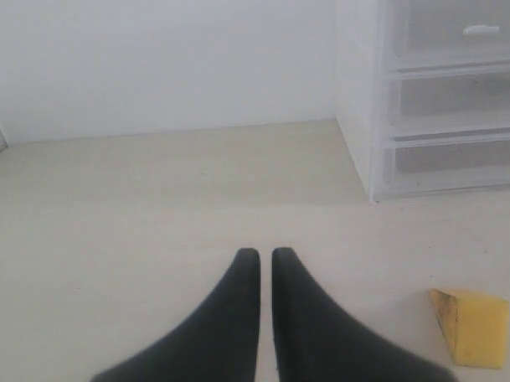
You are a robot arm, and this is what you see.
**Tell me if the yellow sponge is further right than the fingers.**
yes

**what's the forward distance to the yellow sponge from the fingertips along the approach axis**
about 13.1 cm

